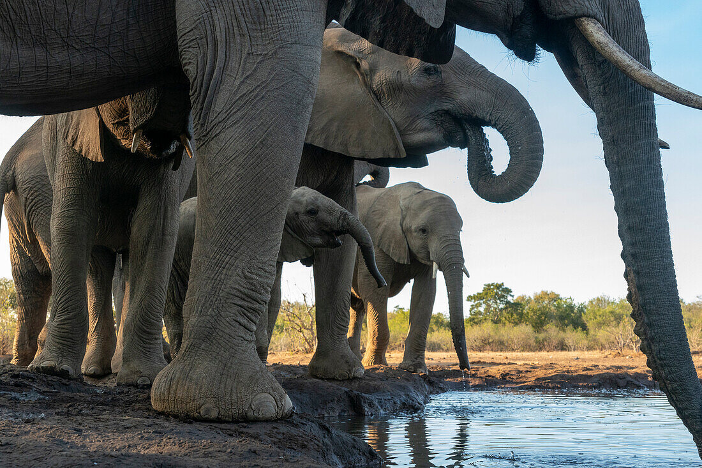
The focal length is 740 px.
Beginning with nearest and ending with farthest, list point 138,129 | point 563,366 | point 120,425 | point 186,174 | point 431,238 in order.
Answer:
point 120,425, point 138,129, point 186,174, point 431,238, point 563,366

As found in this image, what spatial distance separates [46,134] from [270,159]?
8.32 feet

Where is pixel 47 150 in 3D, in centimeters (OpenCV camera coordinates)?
(-190, -52, 464)

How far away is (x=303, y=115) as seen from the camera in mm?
2920

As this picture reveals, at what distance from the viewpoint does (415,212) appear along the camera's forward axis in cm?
852

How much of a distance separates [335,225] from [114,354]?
1843 mm

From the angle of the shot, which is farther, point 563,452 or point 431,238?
point 431,238

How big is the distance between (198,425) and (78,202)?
7.06 ft

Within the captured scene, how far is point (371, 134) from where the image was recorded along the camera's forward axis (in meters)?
5.52

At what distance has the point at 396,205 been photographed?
9047mm

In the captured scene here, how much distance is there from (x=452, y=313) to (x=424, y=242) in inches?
83.7

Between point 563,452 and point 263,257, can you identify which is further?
point 563,452

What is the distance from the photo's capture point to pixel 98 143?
13.4ft

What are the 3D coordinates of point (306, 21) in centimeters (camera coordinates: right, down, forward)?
(-18, -84, 295)

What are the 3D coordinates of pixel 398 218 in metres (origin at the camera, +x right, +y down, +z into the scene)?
(0.56, -0.19, 8.76)

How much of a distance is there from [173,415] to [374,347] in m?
6.20

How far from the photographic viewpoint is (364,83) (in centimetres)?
571

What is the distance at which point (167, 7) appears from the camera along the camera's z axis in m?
3.09

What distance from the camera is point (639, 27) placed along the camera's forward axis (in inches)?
136

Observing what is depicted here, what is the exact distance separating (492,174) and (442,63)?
104 centimetres

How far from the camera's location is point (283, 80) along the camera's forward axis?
285 centimetres

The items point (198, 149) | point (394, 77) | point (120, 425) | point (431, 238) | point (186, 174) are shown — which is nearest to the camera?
point (120, 425)

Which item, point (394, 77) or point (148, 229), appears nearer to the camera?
point (148, 229)
